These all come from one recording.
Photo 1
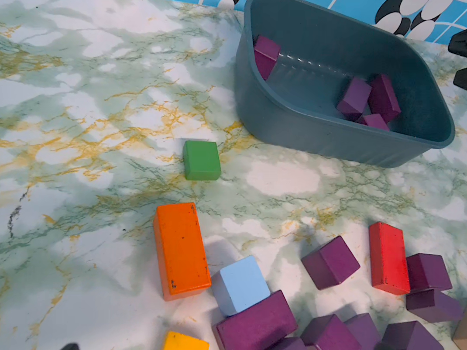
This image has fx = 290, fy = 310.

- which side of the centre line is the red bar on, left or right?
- right
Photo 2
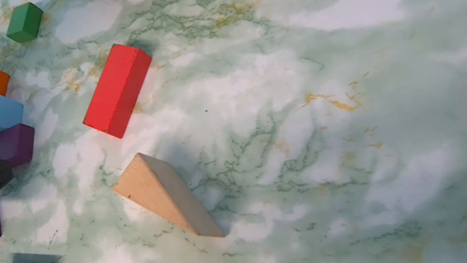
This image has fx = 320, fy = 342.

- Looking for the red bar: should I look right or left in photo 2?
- left
